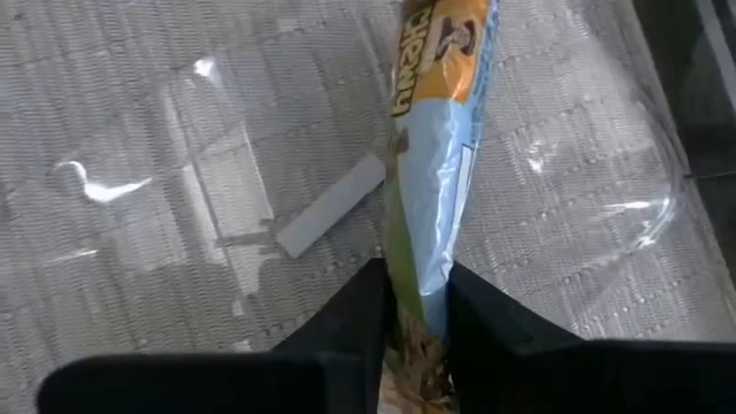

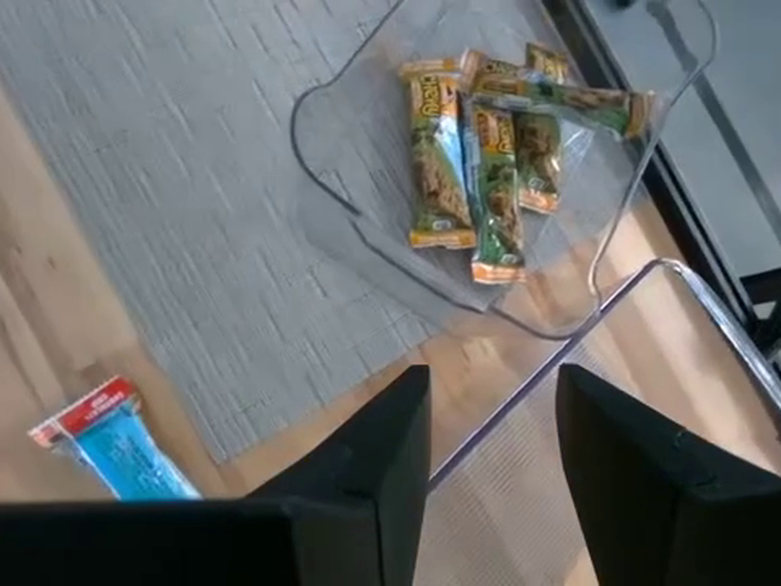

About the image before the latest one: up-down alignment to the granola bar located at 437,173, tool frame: up by 3.5 centimeters
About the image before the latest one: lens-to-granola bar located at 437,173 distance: 8.1 centimeters
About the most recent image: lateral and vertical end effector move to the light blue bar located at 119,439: left by 16.4 centimeters, then down by 9.7 centimeters
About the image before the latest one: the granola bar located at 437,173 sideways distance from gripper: right by 0.4 centimeters
